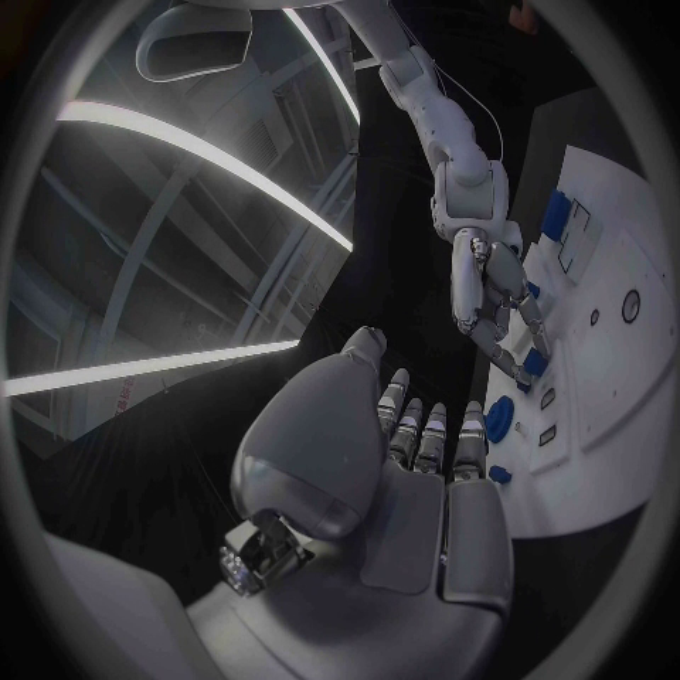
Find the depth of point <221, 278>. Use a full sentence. Judging by eye, point <221, 278> is 2.02 metres from the camera.
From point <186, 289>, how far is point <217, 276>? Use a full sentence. The real-world distance between point <186, 289> and point <217, 276> is approximately 0.39 metres.
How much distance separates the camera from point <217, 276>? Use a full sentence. Point <217, 276> is at a depth of 1.97 metres.
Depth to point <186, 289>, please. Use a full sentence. Measured from the camera, point <186, 289> is 1.72 metres away.
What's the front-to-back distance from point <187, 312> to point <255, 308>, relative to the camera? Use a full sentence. The depth of point <255, 308> exceeds that of point <187, 312> by 0.52 metres.
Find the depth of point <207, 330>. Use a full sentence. The depth of point <207, 330> is 2.12 metres.
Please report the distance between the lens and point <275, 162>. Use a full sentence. The camera is separated from point <275, 162> by 2.04 metres.
